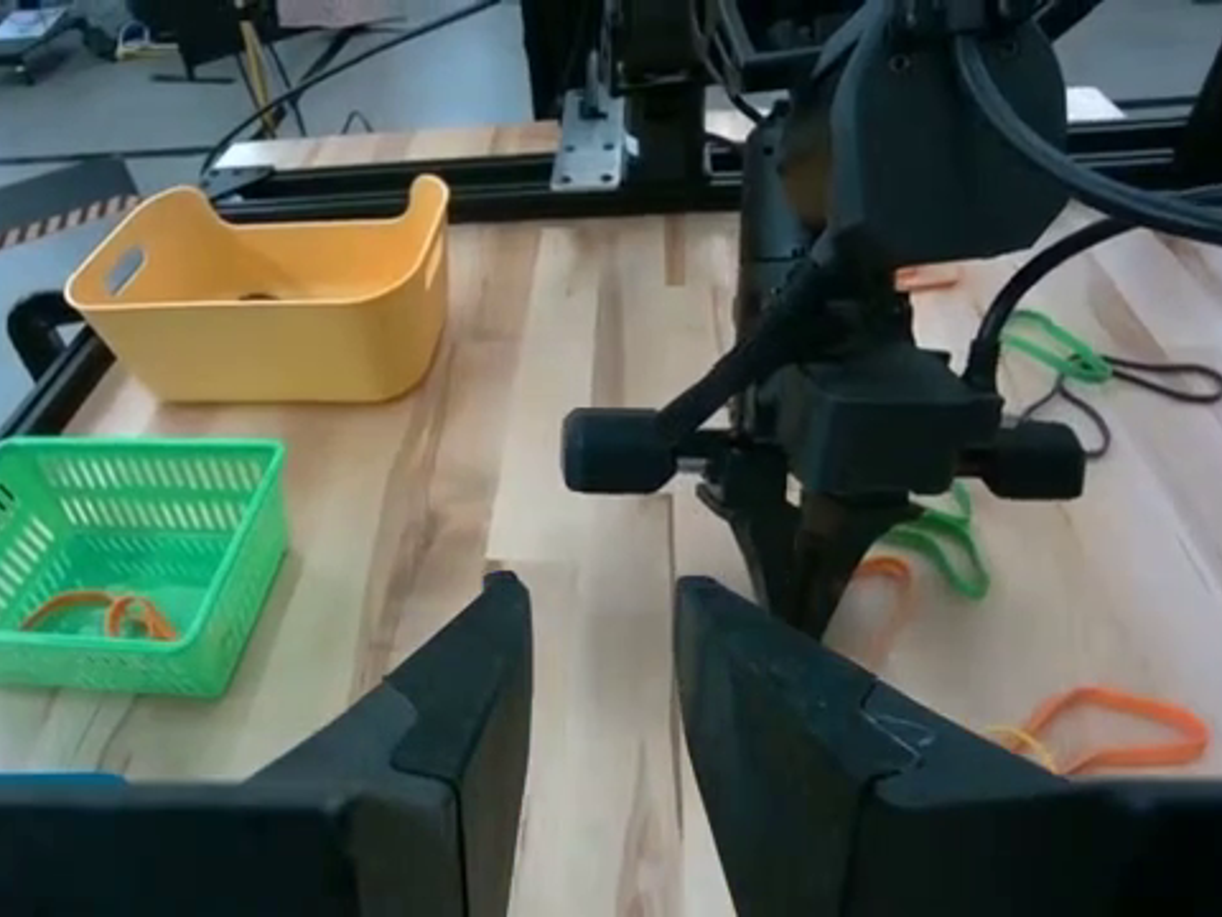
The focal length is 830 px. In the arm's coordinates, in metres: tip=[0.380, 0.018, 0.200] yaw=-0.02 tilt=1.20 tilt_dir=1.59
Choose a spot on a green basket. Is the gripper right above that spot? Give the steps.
Green basket: at (141, 518)
Going straight down, the gripper lands: below the image
Error right in the image ≈ -0.224 m
Error up in the image ≈ 0.222 m
Image right, in the arm's axes = (cos(yaw), sin(yaw)) = (cos(-0.02), sin(-0.02)) = (1.000, -0.020)
Image up, in the arm's axes = (-sin(yaw), cos(yaw)) = (0.020, 1.000)
Move = error right × image right + error up × image up = -0.224 × (1.000, -0.020) + 0.222 × (0.020, 1.000) = (-0.220, 0.226) m
Goal = tip + move = (0.380, 0.018) + (-0.220, 0.226) = (0.160, 0.244) m
Distance to move = √((-0.220)² + 0.226²) = 0.315 m
Lined up (within 0.02 m)? 0.315 ≥ 0.02, so no
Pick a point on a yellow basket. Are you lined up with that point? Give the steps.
Yellow basket: at (248, 314)
Going straight down, the gripper lands: below the image
Error right in the image ≈ -0.169 m
Error up in the image ≈ 0.300 m
Image right, in the arm's axes = (cos(yaw), sin(yaw)) = (cos(-0.02), sin(-0.02)) = (1.000, -0.020)
Image up, in the arm's axes = (-sin(yaw), cos(yaw)) = (0.020, 1.000)
Move = error right × image right + error up × image up = -0.169 × (1.000, -0.020) + 0.300 × (0.020, 1.000) = (-0.163, 0.303) m
Goal = tip + move = (0.380, 0.018) + (-0.163, 0.303) = (0.217, 0.321) m
Distance to move = √((-0.163)² + 0.303²) = 0.344 m
Lined up (within 0.02 m)? 0.344 ≥ 0.02, so no
